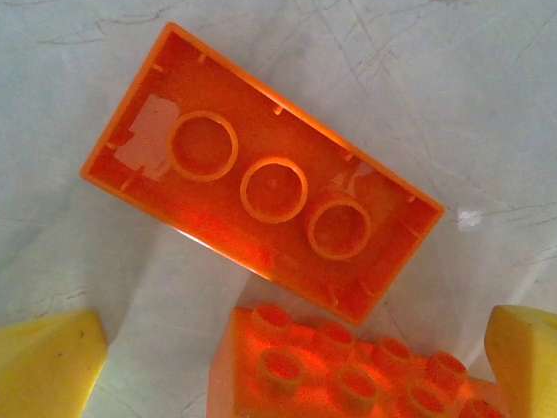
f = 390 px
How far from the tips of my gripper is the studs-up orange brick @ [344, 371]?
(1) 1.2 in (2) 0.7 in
2
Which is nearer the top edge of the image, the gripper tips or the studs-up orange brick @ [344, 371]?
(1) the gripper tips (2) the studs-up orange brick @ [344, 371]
1
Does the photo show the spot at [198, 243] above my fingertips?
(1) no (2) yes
2
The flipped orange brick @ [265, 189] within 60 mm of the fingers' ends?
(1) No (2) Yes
2
